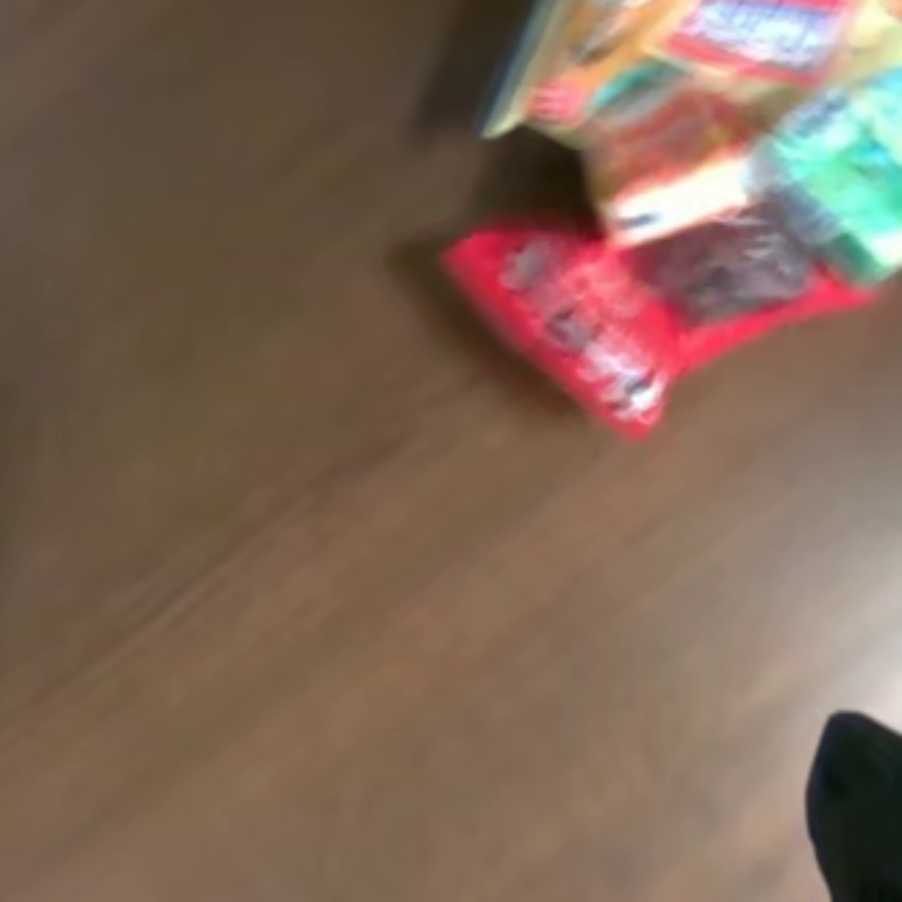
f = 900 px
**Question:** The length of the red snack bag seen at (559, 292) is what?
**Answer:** About 10.4 cm, I think.

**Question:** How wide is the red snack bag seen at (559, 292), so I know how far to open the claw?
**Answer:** Best guess: 6.2 cm.

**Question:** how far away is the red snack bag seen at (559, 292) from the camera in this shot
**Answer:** I'd estimate 38.9 cm.

